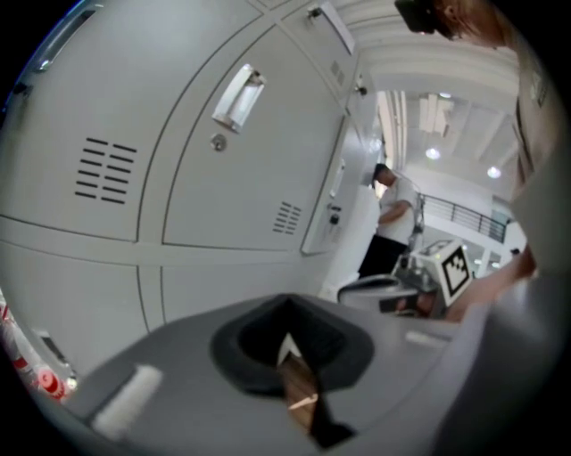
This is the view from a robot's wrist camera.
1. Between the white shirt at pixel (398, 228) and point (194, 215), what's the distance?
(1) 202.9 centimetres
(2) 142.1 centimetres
2
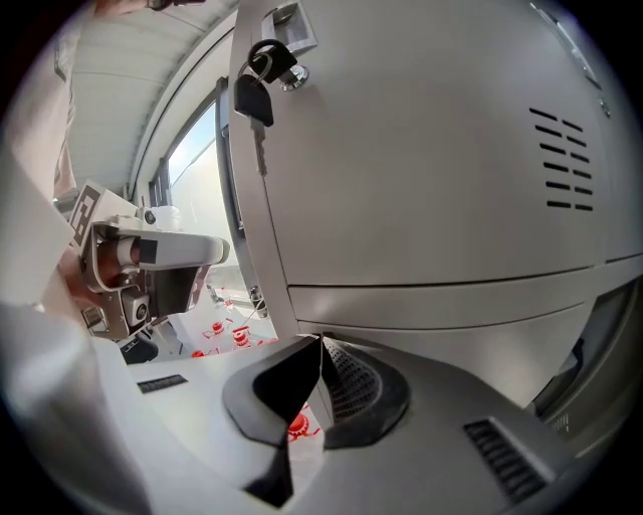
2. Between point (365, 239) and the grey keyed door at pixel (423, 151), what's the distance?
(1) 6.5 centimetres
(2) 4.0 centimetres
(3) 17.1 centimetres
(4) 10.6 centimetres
1
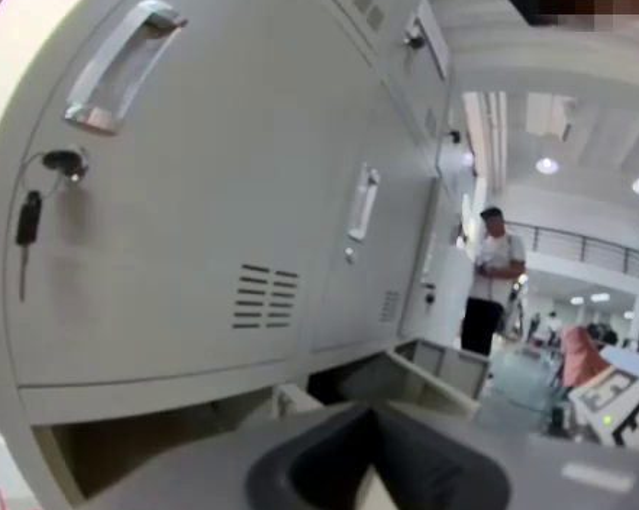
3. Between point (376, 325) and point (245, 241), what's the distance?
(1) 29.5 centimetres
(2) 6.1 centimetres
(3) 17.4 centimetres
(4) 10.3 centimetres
1
